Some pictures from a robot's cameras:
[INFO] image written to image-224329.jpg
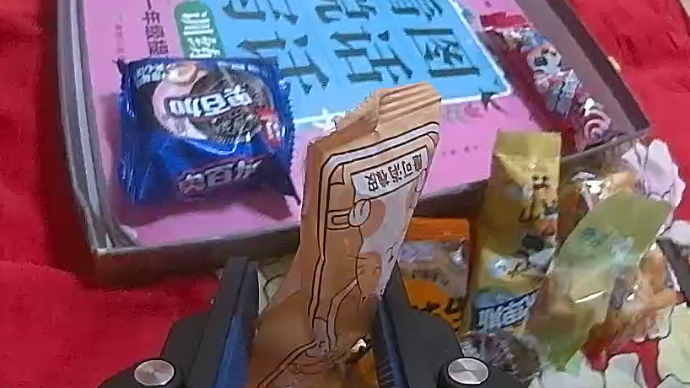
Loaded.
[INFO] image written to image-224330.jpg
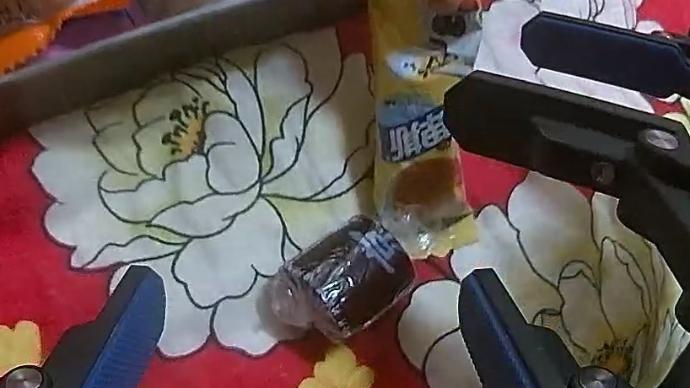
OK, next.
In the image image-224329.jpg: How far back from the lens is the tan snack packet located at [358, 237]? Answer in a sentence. Judging by eye, the tan snack packet located at [358, 237] is 86mm from the camera.
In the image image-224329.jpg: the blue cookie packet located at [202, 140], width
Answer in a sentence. In reality, the blue cookie packet located at [202, 140] is 68mm wide.
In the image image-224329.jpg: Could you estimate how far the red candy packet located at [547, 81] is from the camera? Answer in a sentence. The red candy packet located at [547, 81] sits 279mm from the camera.
